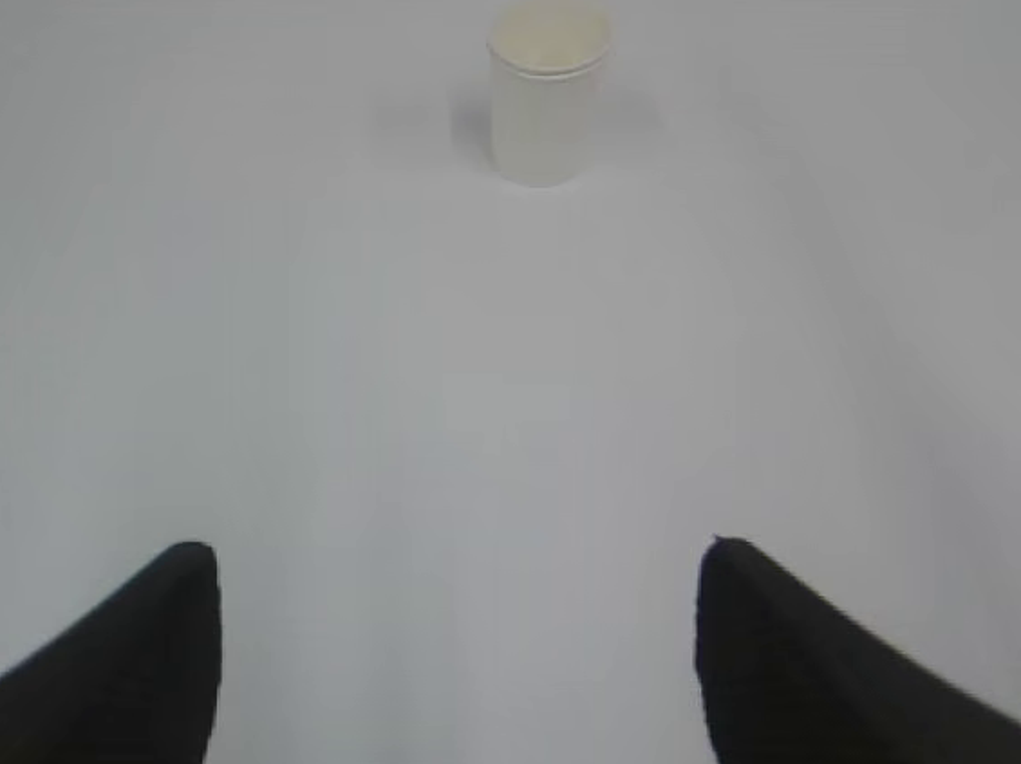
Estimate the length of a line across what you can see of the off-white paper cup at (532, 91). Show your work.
True span ~ 5.6 cm
Endpoints: (492, 91), (595, 91)
Span in pixels = 595 - 492 = 103 px
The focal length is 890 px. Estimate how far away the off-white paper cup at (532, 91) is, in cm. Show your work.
Distance from the camera = focal length * true span / span in pixels = 890 * 5.6 / 103 = 48.4 cm
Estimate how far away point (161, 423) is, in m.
0.42
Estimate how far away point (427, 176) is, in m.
0.54
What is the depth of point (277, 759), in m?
0.33
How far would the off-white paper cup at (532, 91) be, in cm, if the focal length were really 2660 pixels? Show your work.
Distance from the camera = focal length * true span / span in pixels = 2660 * 5.6 / 103 = 144.6 cm
